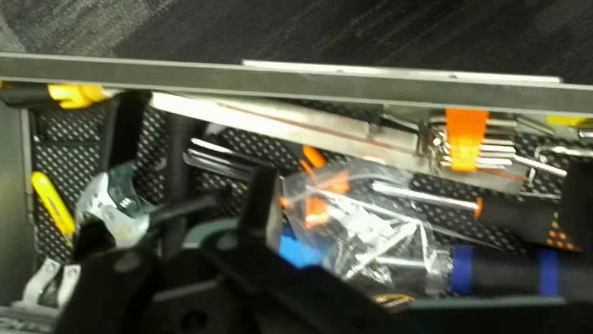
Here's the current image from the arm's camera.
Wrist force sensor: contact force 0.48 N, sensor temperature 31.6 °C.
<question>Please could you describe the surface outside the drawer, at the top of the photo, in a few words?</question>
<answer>Dark grey, carpet-like flooring.</answer>
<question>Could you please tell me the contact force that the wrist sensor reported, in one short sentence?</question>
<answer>The wrist sensor reported a contact force of 0.48 N.</answer>
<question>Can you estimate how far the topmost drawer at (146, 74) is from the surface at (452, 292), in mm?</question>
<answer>257</answer>
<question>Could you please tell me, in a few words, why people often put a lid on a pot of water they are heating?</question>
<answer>So it boils faster.</answer>
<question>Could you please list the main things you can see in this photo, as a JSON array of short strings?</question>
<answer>["open drawer", "dark patterned drawer liner", "long metal strip", "set of hex keys in an orange holder", "screwdriver with a dark handle", "clear plastic bag with small parts", "yellow-handled tool", "black and blue handle", "dark gripper", "grey carpet"]</answer>
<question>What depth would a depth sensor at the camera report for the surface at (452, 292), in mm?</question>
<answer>350</answer>
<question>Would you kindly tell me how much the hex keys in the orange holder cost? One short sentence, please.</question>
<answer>I'm sorry, but the photo can't show what the hex keys cost.</answer>
